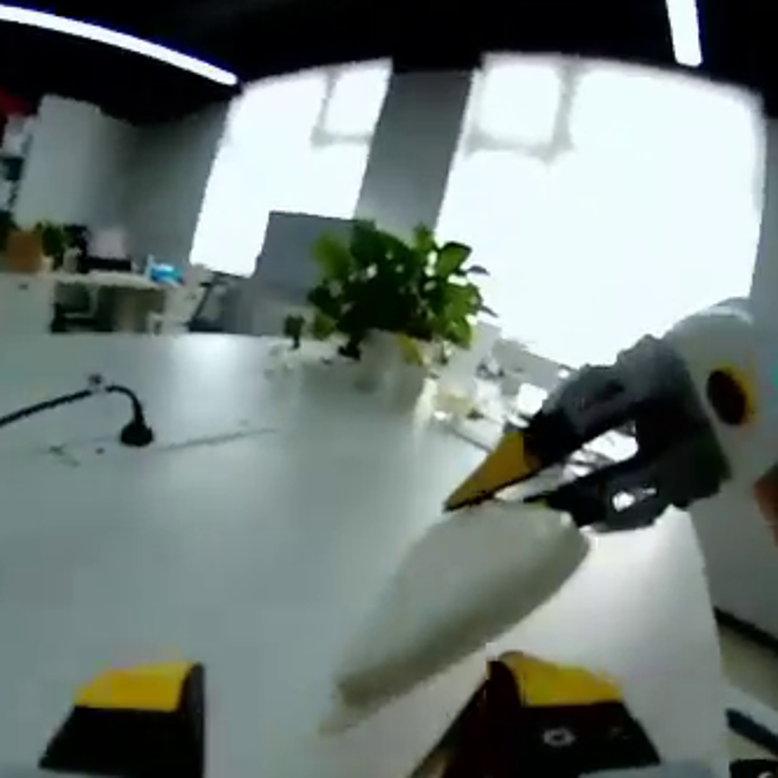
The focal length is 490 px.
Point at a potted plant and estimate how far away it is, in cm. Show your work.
Position in the image: (400, 302)
Edge pixels: (308, 297), (475, 317)
Size in pixels = sqrt((475 - 308)^2 + (317 - 297)^2) = 168 px
Real size: about 35.8 cm
Distance from the camera = focal length * real size / size in pixels = 490 * 35.8 / 168 = 104.4 cm
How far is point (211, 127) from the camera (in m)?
3.528
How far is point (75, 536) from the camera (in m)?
0.302
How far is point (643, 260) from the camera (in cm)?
194.8
